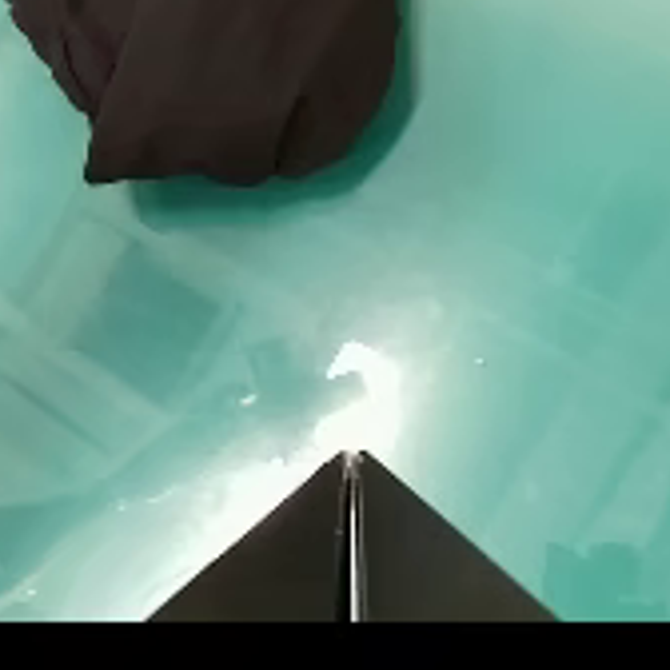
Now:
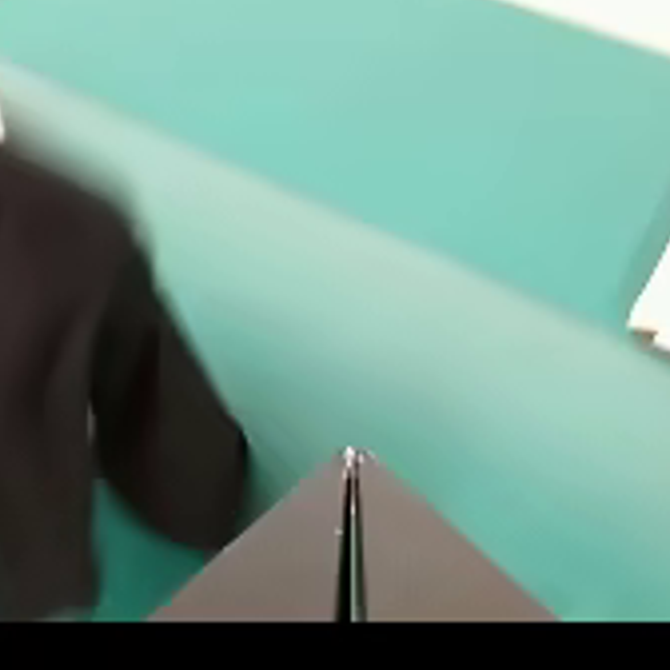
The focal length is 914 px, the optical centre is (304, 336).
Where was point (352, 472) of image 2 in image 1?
on the gripper
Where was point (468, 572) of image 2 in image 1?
on the gripper
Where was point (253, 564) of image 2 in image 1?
on the gripper
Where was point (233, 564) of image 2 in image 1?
on the gripper
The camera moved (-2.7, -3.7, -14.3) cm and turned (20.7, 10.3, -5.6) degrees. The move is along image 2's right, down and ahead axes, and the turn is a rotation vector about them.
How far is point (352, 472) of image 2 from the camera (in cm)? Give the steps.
Same point in image 1: it moves with the camera, so can't triangulate
Depth ≈ 15.9 cm
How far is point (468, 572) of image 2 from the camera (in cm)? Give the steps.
Same point in image 1: it moves with the camera, so can't triangulate
Depth ≈ 11.8 cm
